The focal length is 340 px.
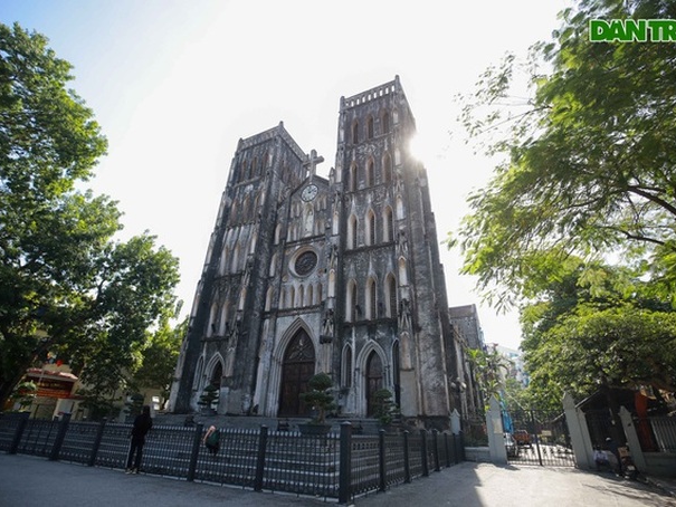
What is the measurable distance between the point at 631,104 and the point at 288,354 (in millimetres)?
17897

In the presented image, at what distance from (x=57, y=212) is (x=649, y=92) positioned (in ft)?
66.7

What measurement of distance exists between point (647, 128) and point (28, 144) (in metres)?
13.2

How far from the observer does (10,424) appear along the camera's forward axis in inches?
409

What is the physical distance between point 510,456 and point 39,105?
2222cm

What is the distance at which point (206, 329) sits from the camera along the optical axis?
21534 mm

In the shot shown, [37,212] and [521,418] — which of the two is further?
[521,418]

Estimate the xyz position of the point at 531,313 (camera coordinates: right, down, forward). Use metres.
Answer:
(4.36, 1.35, 7.70)

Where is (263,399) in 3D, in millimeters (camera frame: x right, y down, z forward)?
(-3936, 7659, 17901)

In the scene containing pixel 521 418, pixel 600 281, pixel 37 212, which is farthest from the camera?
pixel 521 418

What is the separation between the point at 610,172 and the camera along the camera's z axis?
4.97 m

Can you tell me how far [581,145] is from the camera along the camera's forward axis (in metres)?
4.59

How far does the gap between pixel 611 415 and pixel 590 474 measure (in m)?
4.76

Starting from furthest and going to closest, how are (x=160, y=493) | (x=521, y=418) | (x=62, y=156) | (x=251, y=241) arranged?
(x=251, y=241)
(x=521, y=418)
(x=62, y=156)
(x=160, y=493)

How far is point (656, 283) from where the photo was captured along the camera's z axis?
6.58 m

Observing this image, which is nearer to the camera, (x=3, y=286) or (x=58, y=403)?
(x=3, y=286)

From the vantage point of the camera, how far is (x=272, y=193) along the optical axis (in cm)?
2435

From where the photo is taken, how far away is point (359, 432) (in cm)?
1232

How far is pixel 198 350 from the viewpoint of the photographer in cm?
2099

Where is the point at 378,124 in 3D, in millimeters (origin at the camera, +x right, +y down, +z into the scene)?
(2817, -9050, 23878)

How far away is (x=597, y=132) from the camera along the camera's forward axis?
4423 mm

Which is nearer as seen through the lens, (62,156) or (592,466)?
(62,156)

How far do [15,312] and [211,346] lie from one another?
9296mm
